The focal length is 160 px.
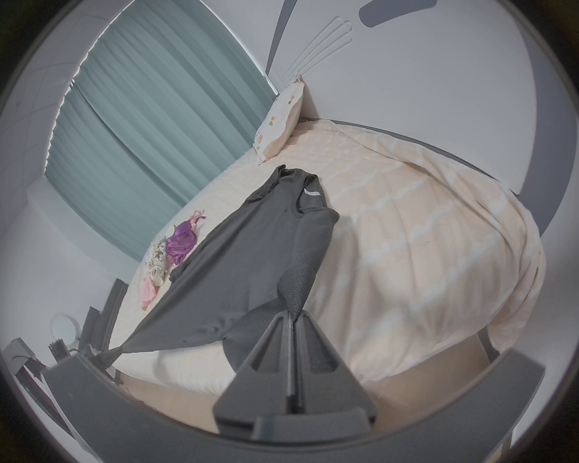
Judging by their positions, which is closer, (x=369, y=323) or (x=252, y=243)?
(x=369, y=323)

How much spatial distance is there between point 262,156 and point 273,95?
3.793 ft

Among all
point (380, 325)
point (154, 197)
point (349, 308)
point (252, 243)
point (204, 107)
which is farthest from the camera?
point (154, 197)

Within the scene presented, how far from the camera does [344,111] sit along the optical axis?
405mm

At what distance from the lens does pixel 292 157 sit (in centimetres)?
55.6

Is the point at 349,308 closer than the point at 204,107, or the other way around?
the point at 349,308

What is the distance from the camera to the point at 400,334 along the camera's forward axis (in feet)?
0.400

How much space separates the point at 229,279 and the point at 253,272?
6.8 centimetres

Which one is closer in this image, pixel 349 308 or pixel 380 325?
pixel 380 325

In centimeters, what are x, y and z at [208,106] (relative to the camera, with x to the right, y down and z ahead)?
(-77.0, -119.5, 113.8)

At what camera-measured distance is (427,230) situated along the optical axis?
0.544 feet

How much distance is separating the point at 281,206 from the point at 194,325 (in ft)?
1.067

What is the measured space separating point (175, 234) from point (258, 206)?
1.378 feet

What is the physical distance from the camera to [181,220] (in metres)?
1.035

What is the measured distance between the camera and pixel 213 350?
222 mm

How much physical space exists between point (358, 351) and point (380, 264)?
4.09 inches

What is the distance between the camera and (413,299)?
132mm

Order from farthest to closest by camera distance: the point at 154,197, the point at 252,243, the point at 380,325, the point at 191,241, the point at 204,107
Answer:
the point at 154,197
the point at 204,107
the point at 191,241
the point at 252,243
the point at 380,325

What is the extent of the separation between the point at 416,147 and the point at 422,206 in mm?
111

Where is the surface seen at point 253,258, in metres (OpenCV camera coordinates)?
(-0.070, 0.052, 0.301)

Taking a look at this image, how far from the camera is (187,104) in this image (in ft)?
3.493

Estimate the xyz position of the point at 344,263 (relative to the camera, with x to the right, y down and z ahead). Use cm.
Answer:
(7.6, 4.4, 20.2)

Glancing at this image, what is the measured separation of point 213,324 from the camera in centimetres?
24.1
